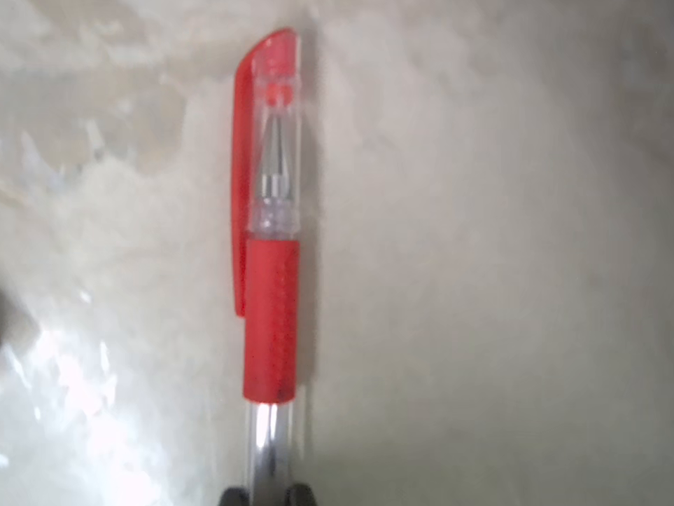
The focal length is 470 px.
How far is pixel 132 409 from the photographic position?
97 mm

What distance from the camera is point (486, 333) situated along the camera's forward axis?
0.10 metres

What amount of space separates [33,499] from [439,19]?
12.8 centimetres

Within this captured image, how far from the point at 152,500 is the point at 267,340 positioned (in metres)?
0.04

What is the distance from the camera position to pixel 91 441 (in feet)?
0.32

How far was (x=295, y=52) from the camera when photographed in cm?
9.4

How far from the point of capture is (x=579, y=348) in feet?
0.33

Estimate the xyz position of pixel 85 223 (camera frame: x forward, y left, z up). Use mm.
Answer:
(95, 55, 6)

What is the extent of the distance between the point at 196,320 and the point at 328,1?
67 millimetres

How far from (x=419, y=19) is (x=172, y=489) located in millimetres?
104

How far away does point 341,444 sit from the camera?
0.10 meters

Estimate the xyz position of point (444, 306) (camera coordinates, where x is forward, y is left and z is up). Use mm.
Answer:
(99, -21, -10)

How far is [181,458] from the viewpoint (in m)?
0.10

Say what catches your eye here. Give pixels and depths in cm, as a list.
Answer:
- red pen [271, 318]: 9.0 cm
- cap [274, 78]: 9.3 cm

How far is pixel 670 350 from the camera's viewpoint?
10.1 centimetres
